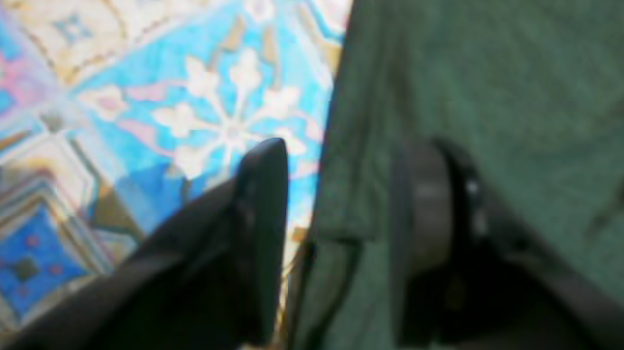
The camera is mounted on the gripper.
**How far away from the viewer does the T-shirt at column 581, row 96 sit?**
Roughly 25.2 cm

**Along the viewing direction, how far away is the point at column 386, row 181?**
Roughly 22.5 cm

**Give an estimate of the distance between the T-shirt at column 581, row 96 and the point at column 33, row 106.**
Roughly 25.2 cm

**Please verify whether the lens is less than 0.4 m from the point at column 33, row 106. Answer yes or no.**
Yes

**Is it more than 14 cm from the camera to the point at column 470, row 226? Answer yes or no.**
No

